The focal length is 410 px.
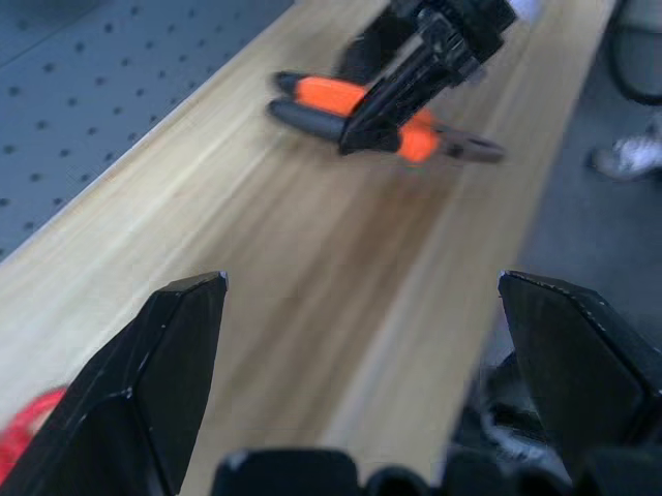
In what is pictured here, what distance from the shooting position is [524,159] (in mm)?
296

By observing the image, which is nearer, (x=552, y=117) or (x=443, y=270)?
(x=443, y=270)

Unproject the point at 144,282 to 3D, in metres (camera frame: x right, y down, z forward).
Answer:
(-0.114, 0.020, 0.249)

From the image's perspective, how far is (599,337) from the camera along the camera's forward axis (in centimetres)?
6.9

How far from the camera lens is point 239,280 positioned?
0.816 ft

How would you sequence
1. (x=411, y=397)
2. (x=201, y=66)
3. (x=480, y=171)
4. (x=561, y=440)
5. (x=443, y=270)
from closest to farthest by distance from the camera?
1. (x=561, y=440)
2. (x=411, y=397)
3. (x=443, y=270)
4. (x=480, y=171)
5. (x=201, y=66)

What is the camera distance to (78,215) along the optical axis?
275 millimetres

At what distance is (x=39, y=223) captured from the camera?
0.267 metres

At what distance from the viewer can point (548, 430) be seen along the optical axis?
8.2 centimetres

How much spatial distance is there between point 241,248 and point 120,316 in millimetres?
81

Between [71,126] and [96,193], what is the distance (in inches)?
1.85

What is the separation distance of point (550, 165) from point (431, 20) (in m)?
0.158

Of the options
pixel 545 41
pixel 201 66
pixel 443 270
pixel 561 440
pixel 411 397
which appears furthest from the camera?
pixel 545 41

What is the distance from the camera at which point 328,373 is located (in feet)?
0.718

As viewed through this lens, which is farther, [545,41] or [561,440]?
[545,41]

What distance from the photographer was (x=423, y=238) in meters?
0.261

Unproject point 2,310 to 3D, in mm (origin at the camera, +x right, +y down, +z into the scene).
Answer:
(-197, 36, 241)

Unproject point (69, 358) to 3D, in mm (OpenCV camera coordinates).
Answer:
(-146, 60, 225)

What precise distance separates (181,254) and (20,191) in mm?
105

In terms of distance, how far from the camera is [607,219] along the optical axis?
943 millimetres

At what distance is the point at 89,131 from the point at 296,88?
0.474ft

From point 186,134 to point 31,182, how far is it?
0.108 meters

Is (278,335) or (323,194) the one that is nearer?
(278,335)
